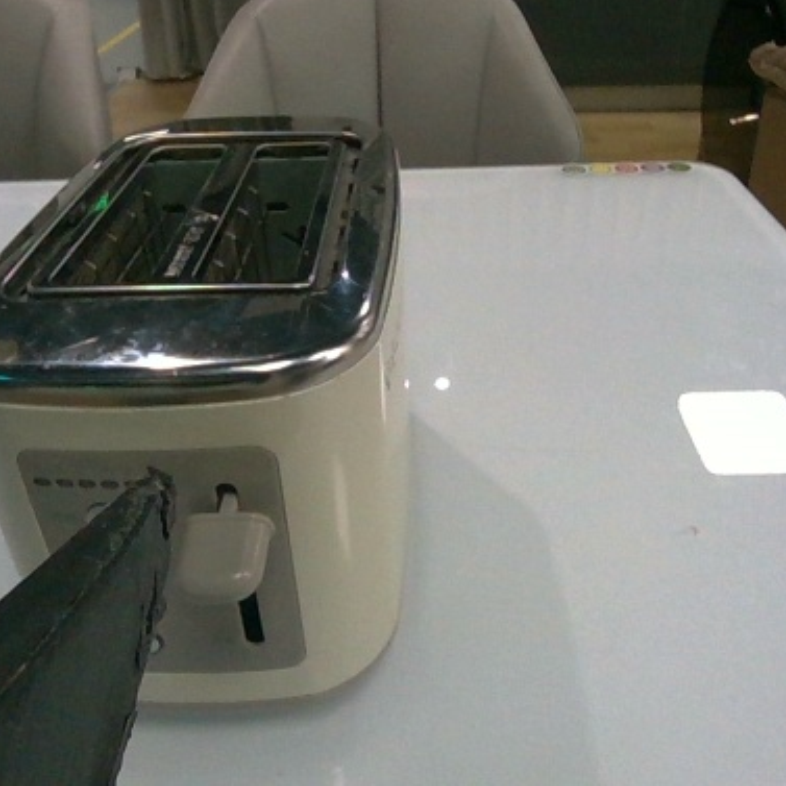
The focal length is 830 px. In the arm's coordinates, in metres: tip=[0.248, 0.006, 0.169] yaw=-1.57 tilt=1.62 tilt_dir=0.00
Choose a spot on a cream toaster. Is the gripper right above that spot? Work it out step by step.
Cream toaster: at (190, 413)
Spot straight below the gripper: below the image
Error right in the image ~ -0.076 m
Error up in the image ~ 0.126 m
Image right, in the arm's axes = (cos(yaw), sin(yaw)) = (cos(-1.57), sin(-1.57)) = (0.001, -1.000)
Image up, in the arm's axes = (-sin(yaw), cos(yaw)) = (1.000, 0.001)
Move = error right * image right + error up * image up = -0.076 * (0.001, -1.000) + 0.126 * (1.000, 0.001) = (0.126, 0.076) m
Target = tip + move = (0.248, 0.006) + (0.126, 0.076) = (0.374, 0.082) m
Distance to move = sqrt(0.126**2 + 0.076**2) = 0.147 m
Lined up (within 0.02 m)? 0.147 >= 0.02, so no
